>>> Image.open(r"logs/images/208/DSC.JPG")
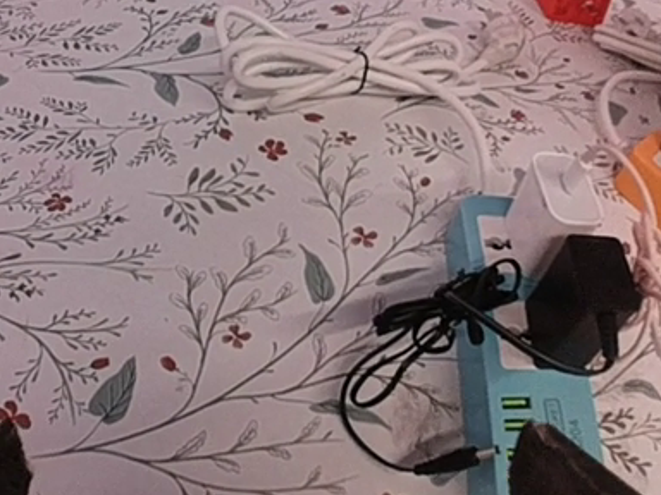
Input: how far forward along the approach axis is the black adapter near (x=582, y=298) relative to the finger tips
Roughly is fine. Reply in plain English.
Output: Ignoring sideways offset, the black adapter near (x=582, y=298) is ahead of the fingertips along the gripper's axis by 87 mm.
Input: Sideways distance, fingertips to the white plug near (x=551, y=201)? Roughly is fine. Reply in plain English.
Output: The TCP must translate sideways to align with the white plug near (x=551, y=201), by 118 mm to the right.
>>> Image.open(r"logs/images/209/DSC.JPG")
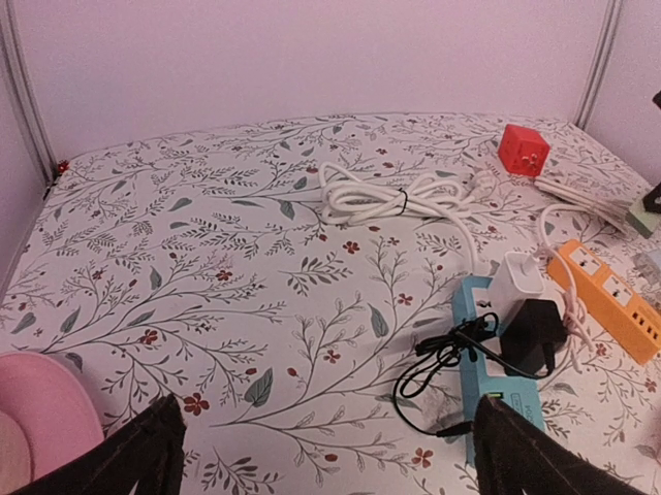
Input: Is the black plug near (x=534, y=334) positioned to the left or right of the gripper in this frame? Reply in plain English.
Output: Measured against the claw, the black plug near (x=534, y=334) lies right.
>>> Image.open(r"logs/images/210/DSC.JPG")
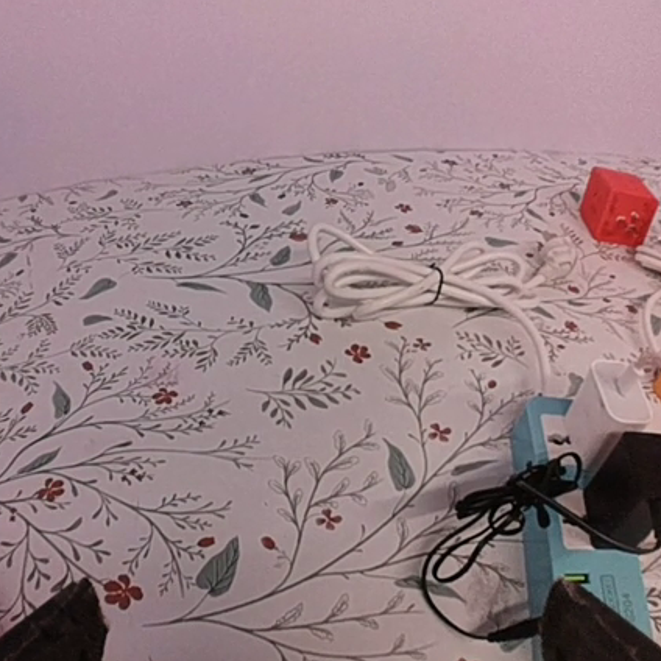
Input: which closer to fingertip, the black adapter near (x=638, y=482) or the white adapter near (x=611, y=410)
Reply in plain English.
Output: The fingertips lie closer to one of the black adapter near (x=638, y=482) and the white adapter near (x=611, y=410): the black adapter.
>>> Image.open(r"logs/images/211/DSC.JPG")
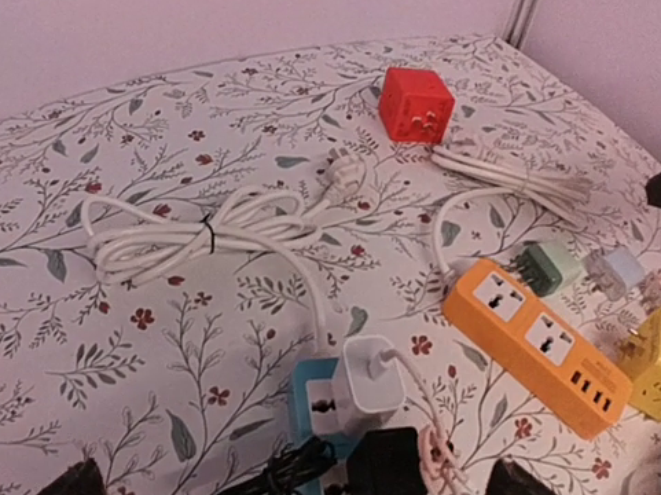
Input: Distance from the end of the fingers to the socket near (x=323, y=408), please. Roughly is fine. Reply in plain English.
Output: Distance from the fingertips to the socket near (x=323, y=408): 171 mm.
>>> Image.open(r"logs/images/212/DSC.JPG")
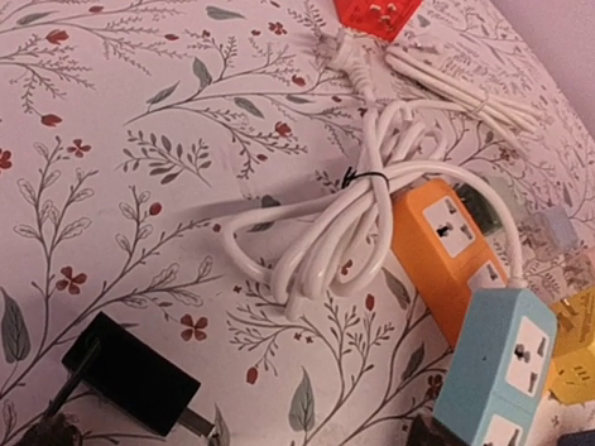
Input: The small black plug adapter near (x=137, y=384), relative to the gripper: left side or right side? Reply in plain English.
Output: The side of the gripper that the small black plug adapter near (x=137, y=384) is on is the left.
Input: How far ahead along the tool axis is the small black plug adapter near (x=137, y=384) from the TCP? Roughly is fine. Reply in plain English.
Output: Projected onto the approach axis, the distance from the fingertips to the small black plug adapter near (x=137, y=384) comes to 59 mm.
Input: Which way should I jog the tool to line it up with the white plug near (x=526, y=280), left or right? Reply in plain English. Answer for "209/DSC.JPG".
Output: To bring the tool in line with the white plug near (x=526, y=280), nudge it right.
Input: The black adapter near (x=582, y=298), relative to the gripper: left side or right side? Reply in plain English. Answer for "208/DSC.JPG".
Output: The black adapter near (x=582, y=298) lies to the gripper's right.
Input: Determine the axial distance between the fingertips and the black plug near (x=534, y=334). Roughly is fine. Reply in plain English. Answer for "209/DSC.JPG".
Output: The axial distance from the jaws to the black plug near (x=534, y=334) is 86 mm.
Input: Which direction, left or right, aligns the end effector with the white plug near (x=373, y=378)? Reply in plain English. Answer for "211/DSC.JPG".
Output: Relative to the gripper, the white plug near (x=373, y=378) is on the right.
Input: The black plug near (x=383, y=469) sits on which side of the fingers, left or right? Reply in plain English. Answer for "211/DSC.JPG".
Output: Relative to my fingers, the black plug near (x=383, y=469) is on my right.
